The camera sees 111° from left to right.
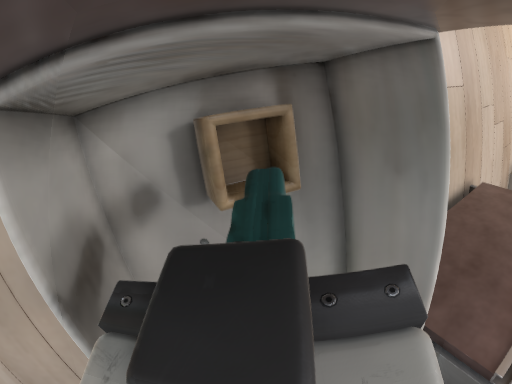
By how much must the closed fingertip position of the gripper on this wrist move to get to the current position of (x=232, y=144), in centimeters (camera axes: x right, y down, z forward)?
(-3.0, -4.4, 9.8)

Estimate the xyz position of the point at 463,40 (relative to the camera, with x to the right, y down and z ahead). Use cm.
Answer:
(58.6, -42.8, 49.8)

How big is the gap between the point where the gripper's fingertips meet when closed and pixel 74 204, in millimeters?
137

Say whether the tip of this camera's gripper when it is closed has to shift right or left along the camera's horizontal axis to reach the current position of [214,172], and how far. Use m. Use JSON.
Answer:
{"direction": "left", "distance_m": 0.040}

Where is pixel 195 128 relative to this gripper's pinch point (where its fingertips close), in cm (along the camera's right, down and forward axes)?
(-6.4, -5.8, 8.3)

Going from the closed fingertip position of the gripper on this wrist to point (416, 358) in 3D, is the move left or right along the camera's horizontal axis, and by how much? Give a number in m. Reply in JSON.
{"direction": "right", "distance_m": 0.029}

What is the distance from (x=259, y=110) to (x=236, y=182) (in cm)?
8.3

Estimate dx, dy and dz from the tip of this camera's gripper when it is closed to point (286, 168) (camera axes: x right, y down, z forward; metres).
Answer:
(0.022, -0.020, 0.088)

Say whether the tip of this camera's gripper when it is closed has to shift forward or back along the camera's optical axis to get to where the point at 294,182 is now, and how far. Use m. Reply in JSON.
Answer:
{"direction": "forward", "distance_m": 0.084}

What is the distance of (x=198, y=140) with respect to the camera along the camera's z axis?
240mm

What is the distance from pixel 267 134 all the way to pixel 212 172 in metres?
0.084

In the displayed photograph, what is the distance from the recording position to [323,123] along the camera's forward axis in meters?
0.301

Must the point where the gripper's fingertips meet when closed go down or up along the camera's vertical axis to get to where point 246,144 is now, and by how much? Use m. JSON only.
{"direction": "up", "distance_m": 0.045}

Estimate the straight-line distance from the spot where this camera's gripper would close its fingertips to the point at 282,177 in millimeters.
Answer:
19

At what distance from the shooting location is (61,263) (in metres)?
0.111

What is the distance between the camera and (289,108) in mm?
221

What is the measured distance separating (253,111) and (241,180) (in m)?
0.081

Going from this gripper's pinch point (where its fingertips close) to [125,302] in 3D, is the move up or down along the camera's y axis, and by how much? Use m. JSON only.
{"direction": "down", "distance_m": 0.037}

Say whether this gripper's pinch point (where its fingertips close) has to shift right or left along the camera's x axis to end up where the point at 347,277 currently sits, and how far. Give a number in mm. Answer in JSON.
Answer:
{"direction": "right", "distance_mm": 19}

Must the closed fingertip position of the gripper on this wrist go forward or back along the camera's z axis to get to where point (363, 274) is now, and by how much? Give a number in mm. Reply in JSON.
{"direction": "back", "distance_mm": 90}
